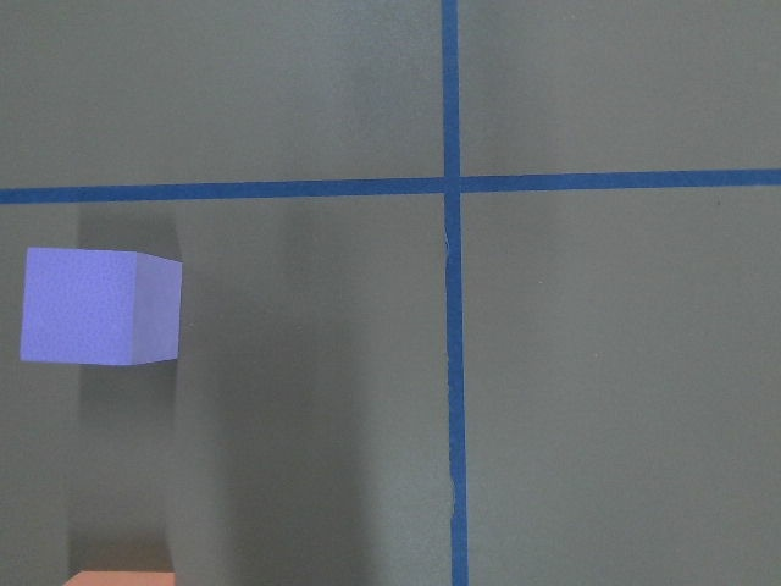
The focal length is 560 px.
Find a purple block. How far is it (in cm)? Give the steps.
Location: (99, 305)
Edge pixels: (98, 364), (104, 251)
Size in the image = sqrt((104 - 98)**2 + (364 - 251)**2) = 113 px
Actual size ~ 6.0 cm
Depth = focal length * actual size / size in the image = 560 * 6.0 / 113 = 29.7 cm
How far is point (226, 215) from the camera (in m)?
0.358
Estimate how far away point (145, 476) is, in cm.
35.4
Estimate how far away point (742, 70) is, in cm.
34.9
